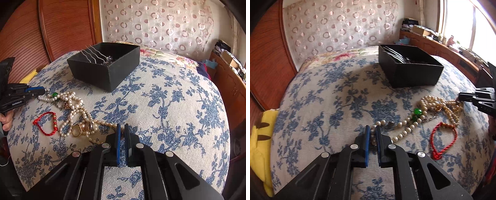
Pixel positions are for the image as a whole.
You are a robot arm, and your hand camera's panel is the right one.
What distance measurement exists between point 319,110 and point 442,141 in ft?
0.716

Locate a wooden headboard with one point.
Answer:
(268, 54)

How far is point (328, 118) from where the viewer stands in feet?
0.470

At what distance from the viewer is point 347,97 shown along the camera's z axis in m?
0.173

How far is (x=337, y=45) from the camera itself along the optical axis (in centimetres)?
157.9

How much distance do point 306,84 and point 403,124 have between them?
254 mm

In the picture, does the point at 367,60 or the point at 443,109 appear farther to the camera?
the point at 367,60

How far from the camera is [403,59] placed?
205 mm

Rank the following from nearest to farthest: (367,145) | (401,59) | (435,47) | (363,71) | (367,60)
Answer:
(367,145) → (401,59) → (363,71) → (367,60) → (435,47)

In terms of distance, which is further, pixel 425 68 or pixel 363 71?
pixel 363 71

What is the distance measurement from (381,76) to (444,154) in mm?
205

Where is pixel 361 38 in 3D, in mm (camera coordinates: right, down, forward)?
(-242, -1392, 1626)

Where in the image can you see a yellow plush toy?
[259, 138]

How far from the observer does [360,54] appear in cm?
101.1

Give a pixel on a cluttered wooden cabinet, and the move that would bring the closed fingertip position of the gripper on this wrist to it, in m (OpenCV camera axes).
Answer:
(446, 53), offset (1.058, -0.776, 0.772)

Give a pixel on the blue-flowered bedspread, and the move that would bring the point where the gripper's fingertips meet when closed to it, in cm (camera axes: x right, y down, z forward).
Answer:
(327, 100), offset (-8.9, -4.4, 3.9)

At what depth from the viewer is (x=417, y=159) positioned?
0.208ft

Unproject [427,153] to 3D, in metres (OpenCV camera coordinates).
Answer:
(0.076, 0.069, 0.104)

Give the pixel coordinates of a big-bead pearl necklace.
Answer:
[403,132]

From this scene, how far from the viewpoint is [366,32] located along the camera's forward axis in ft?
5.095

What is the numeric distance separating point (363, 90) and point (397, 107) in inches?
2.89

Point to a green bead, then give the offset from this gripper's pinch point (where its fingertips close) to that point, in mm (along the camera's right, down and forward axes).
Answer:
(417, 111), offset (71, -25, 6)

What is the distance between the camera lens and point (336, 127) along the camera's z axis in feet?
0.438
